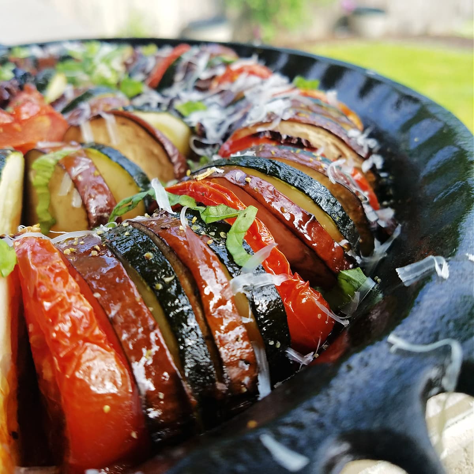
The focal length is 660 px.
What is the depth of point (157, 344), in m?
0.145
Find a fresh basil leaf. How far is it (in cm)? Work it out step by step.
Location: (240, 235)
Opposite edges: (235, 262), (249, 205)
Size in the image = √((249 − 235)² + (262 − 205)²) = 59 px
True size ≈ 1.4 cm
Depth = focal length × true size ÷ size in the image = 660 × 1.4 ÷ 59 = 15.7 cm
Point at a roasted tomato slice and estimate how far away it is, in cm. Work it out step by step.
Location: (78, 364)
Opposite edges: (29, 237), (116, 462)
Size in the image = √((116 − 29)² + (462 − 237)²) = 241 px
True size ≈ 5.3 cm
Depth = focal length × true size ÷ size in the image = 660 × 5.3 ÷ 241 = 14.5 cm
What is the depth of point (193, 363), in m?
0.147
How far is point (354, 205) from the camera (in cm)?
20.6
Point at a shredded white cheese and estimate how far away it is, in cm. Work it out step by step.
Location: (421, 348)
Opposite edges: (390, 334), (459, 369)
Size in the image = √((459 − 390)² + (369 − 334)²) = 77 px
True size ≈ 1.6 cm
Depth = focal length × true size ÷ size in the image = 660 × 1.6 ÷ 77 = 13.7 cm
